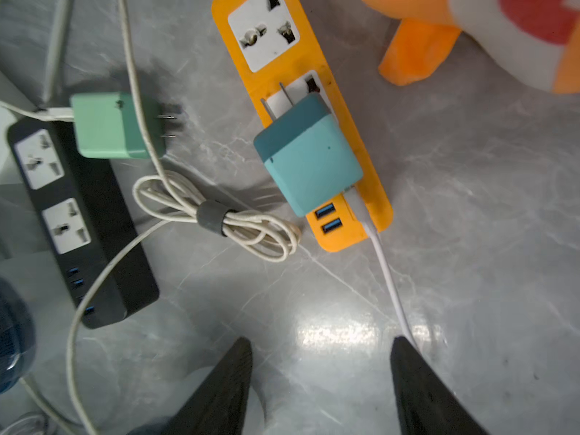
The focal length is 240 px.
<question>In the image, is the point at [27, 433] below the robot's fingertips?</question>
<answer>yep</answer>
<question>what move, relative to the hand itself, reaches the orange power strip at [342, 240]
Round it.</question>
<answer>2 cm right; 1 cm up; 6 cm forward</answer>
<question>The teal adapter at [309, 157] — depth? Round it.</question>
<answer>approximately 12 cm</answer>
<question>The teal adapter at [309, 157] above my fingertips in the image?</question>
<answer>yep</answer>
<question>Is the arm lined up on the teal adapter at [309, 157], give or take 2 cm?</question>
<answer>nope</answer>
